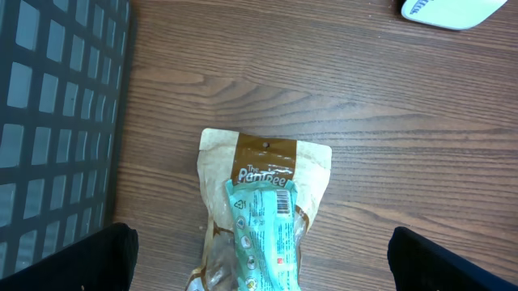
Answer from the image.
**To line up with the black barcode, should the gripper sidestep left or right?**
right

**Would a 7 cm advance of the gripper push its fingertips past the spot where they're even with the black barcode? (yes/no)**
No.

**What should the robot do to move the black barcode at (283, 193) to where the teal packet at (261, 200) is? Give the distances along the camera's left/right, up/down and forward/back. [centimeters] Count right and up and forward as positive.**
-2.3, -0.6, -0.9

